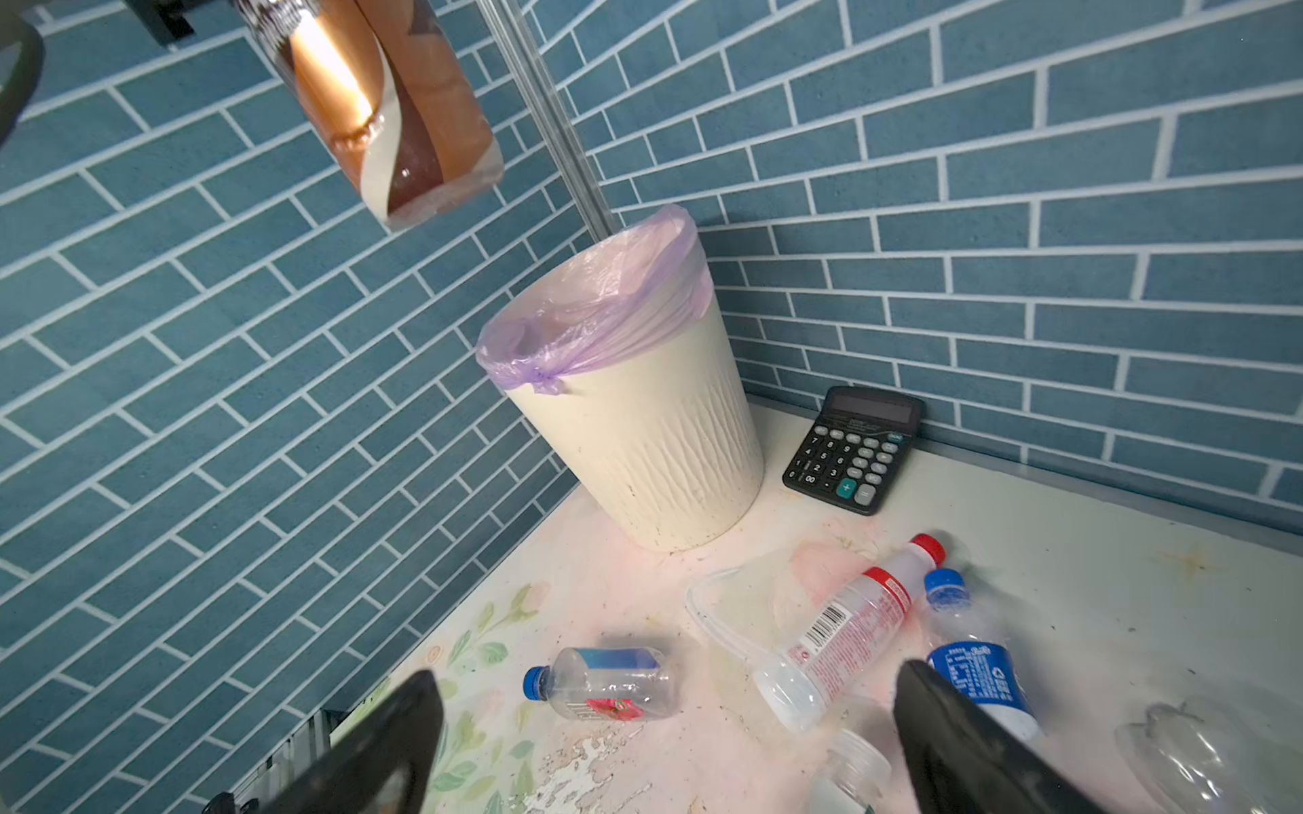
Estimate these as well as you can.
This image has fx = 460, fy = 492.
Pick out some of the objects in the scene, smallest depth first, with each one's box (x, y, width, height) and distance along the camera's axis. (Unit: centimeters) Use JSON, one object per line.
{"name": "brown can", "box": [235, 0, 269, 228], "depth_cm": 16.6}
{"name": "clear plastic bottle", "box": [804, 729, 87, 85], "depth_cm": 32.3}
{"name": "clear plastic bottle", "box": [924, 568, 116, 173], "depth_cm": 33.0}
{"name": "clear plastic bottle", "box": [753, 534, 192, 198], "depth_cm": 36.0}
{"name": "purple plastic bag", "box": [476, 205, 237, 190], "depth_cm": 39.0}
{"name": "white trash bin", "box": [476, 206, 287, 345], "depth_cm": 40.3}
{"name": "clear plastic bottle", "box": [523, 648, 154, 73], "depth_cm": 42.4}
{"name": "black calculator", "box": [783, 386, 141, 130], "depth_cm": 54.6}

